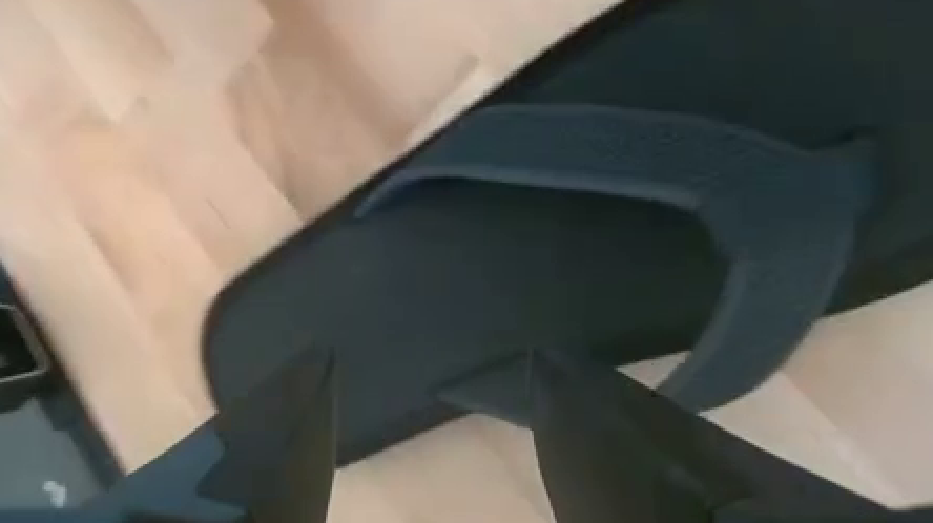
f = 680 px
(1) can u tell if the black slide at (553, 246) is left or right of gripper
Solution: Right
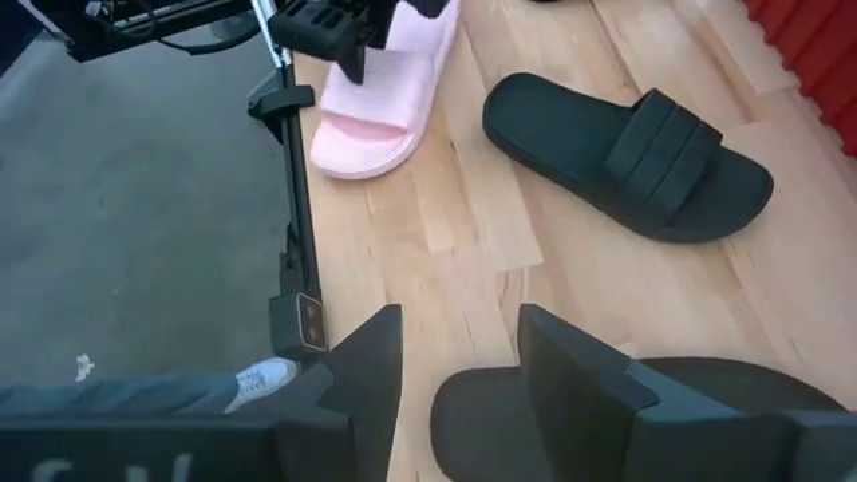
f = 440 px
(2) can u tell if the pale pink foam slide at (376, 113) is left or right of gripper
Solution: Left
